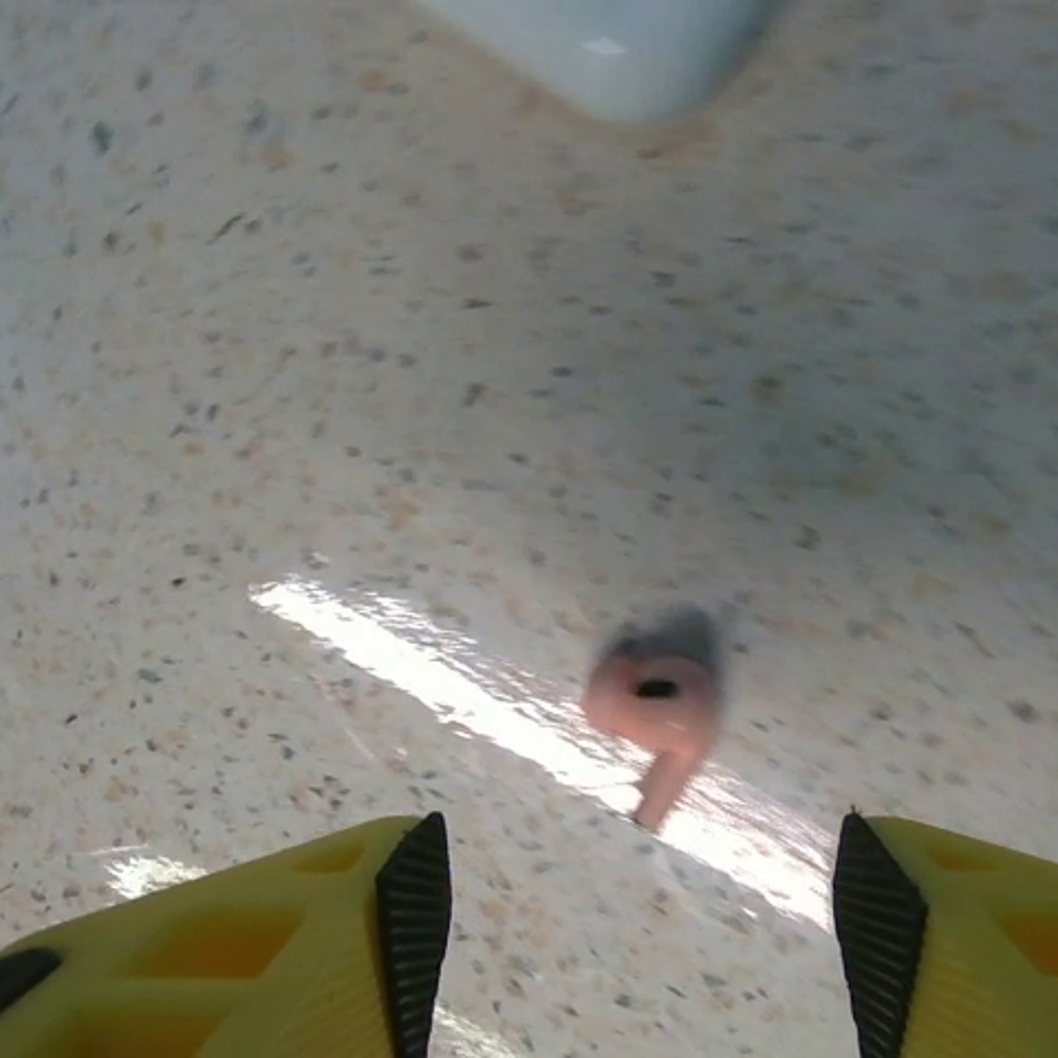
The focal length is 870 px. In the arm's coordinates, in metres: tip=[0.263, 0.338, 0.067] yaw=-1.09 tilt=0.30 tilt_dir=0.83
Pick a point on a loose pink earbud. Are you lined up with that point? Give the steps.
Loose pink earbud: at (657, 702)
Spot straight below the gripper: (666, 713)
Offset right in the picture: about -0.001 m
Offset up in the picture: about 0.002 m
Picture right, in the arm's axes = (cos(yaw), sin(yaw)) = (cos(-1.09), sin(-1.09)) = (0.462, -0.887)
Picture up, in the arm's axes = (-sin(yaw), cos(yaw)) = (0.887, 0.462)
Move = offset right * picture right + offset up * picture up = -0.001 * (0.462, -0.887) + 0.002 * (0.887, 0.462) = (0.001, 0.002) m
New position = tip + move = (0.263, 0.338) + (0.001, 0.002) = (0.264, 0.340) m
Length of the move = sqrt(0.001^2 + 0.002^2) = 0.002 m
Lined up (within 0.02 m)? 0.002 < 0.02, so yes
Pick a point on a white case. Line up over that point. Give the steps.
White case: at (600, 42)
Spot straight below the gripper: (666, 713)
Offset right in the picture: about -0.007 m
Offset up in the picture: about 0.094 m
Picture right, in the arm's axes = (cos(yaw), sin(yaw)) = (cos(-1.09), sin(-1.09)) = (0.462, -0.887)
Picture up, in the arm's axes = (-sin(yaw), cos(yaw)) = (0.887, 0.462)
Move = offset right * picture right + offset up * picture up = -0.007 * (0.462, -0.887) + 0.094 * (0.887, 0.462) = (0.080, 0.050) m
New position = tip + move = (0.263, 0.338) + (0.080, 0.050) = (0.343, 0.388) m
Length of the move = sqrt(0.080^2 + 0.050^2) = 0.094 m
Lined up to begin with (within 0.02 m)? 0.094 >= 0.02, so no
